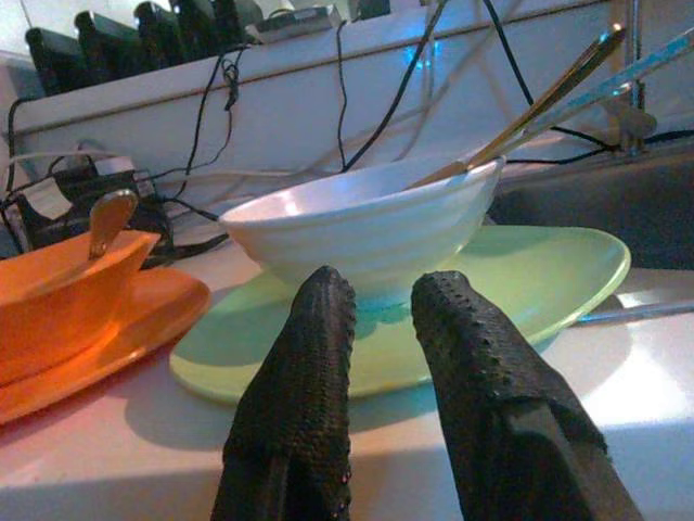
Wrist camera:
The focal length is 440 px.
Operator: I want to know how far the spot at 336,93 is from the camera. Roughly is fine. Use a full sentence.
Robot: The estimated depth of the spot at 336,93 from the camera is 0.60 m.
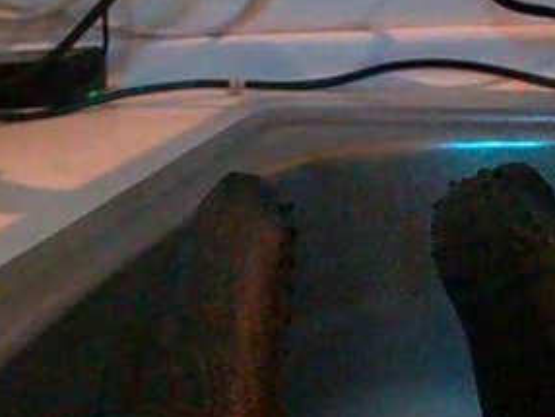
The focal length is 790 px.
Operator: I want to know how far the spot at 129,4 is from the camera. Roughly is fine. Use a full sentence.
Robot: The estimated depth of the spot at 129,4 from the camera is 0.55 m.
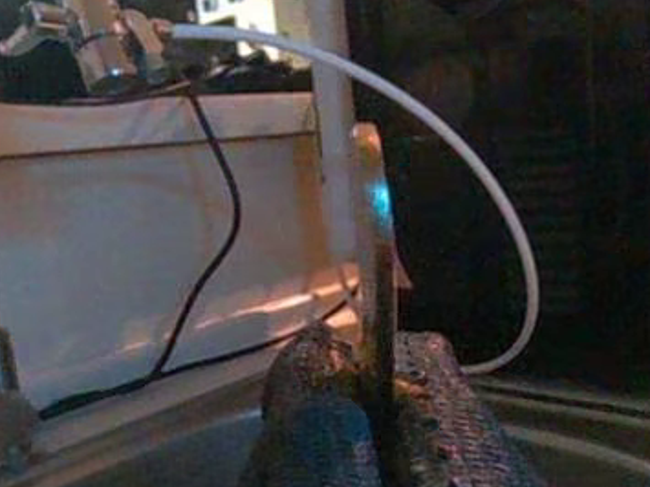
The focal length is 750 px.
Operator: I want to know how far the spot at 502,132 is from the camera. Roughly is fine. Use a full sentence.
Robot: The estimated depth of the spot at 502,132 from the camera is 0.53 m.
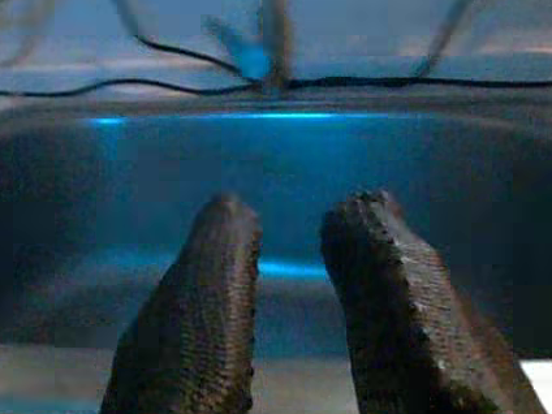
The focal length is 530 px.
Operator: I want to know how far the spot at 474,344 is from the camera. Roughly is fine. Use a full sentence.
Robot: The estimated depth of the spot at 474,344 from the camera is 0.07 m.
